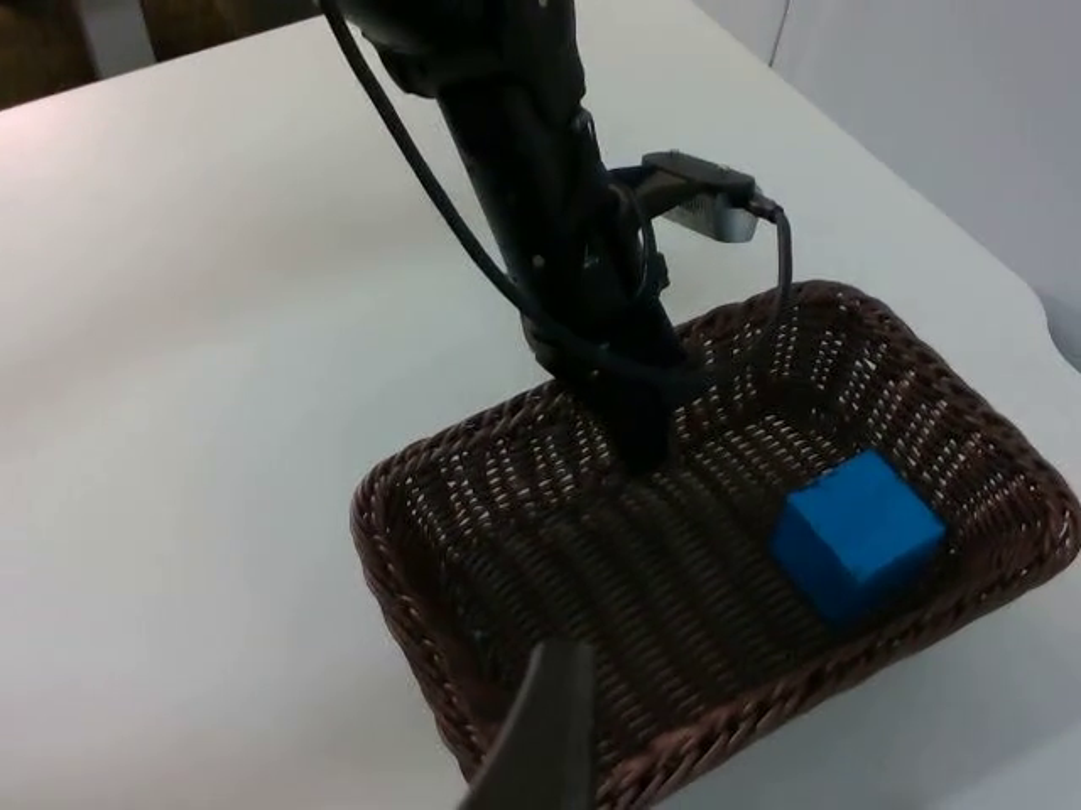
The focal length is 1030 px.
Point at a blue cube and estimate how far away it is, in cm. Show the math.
Location: (857, 537)
Opposite edges: (796, 588), (910, 487)
Size in pixels = sqrt((910 - 796)^2 + (588 - 487)^2) = 152 px
True size: about 7.2 cm
Depth = focal length * true size / size in pixels = 1030 * 7.2 / 152 = 48.8 cm
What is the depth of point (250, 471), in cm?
54.6
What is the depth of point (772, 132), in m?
0.739
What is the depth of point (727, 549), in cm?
52.4
